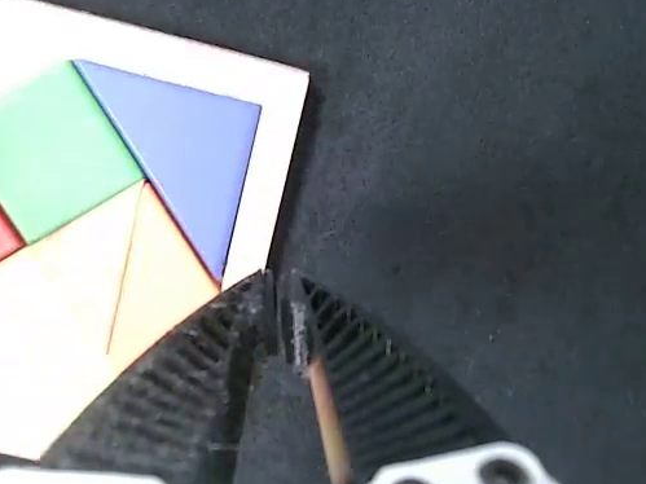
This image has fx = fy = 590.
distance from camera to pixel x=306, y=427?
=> It's 17.8 centimeters away.
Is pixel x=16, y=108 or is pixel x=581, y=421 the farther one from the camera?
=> That would be pixel x=581, y=421.
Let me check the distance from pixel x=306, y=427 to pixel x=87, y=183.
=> Close to 9.3 centimeters.
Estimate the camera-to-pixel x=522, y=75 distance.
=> It's about 15.8 centimeters away.
